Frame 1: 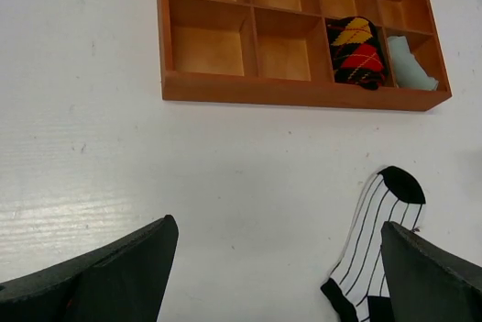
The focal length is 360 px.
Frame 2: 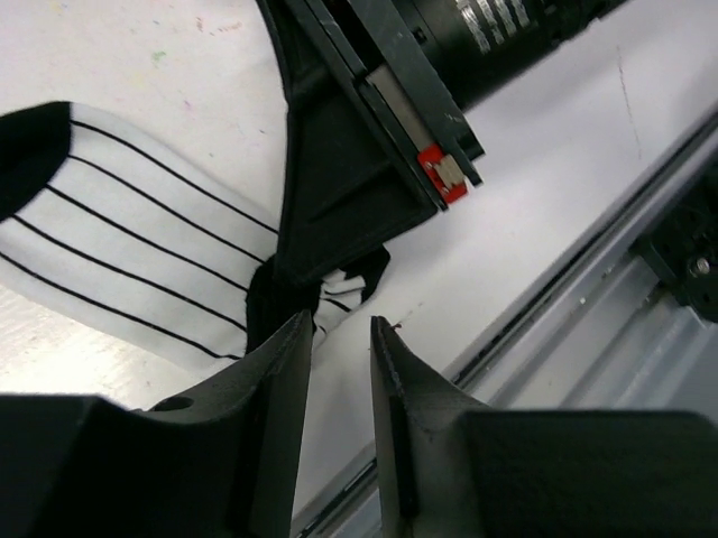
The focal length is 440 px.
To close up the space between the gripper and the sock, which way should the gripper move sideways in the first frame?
Right
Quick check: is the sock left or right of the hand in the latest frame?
Left
